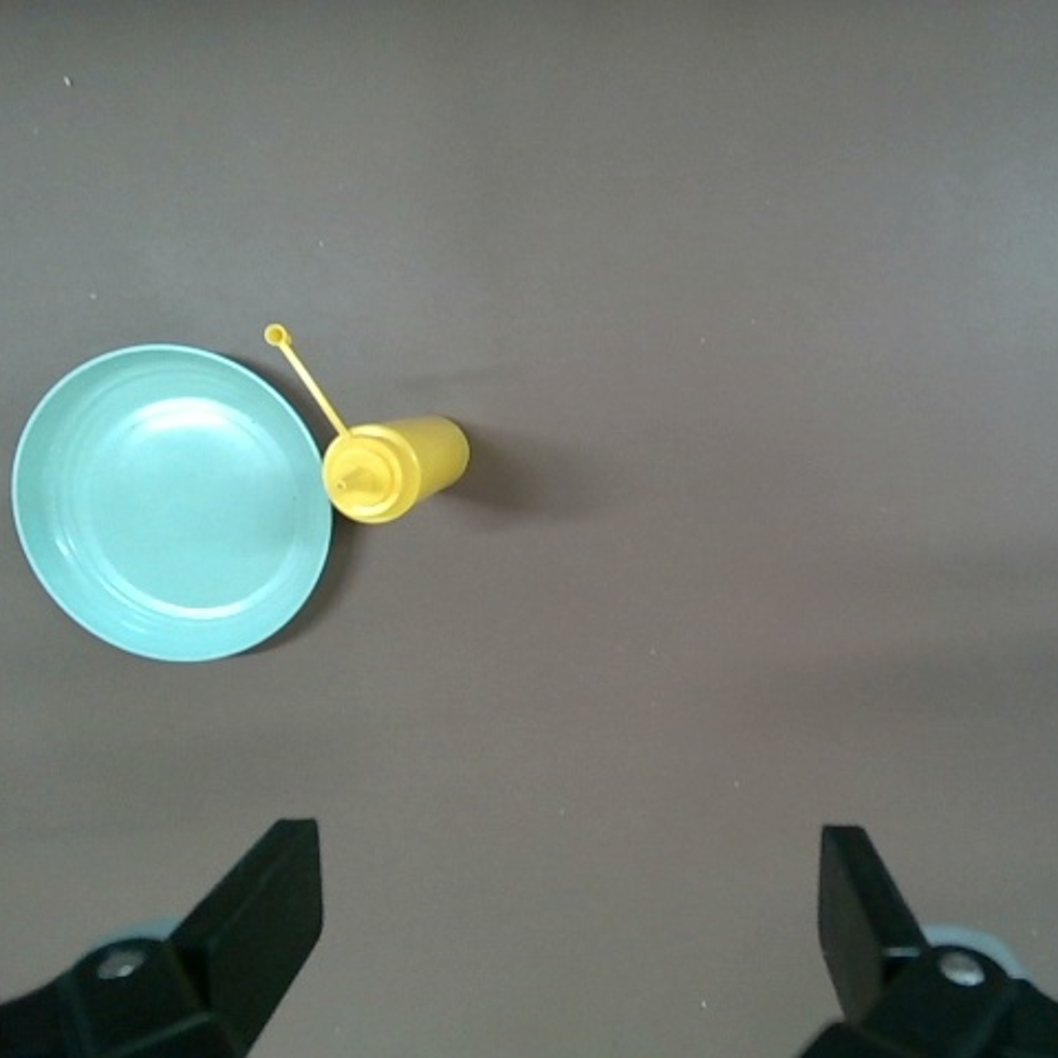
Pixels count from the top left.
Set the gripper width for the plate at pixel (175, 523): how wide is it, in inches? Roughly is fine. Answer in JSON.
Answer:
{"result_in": 8}
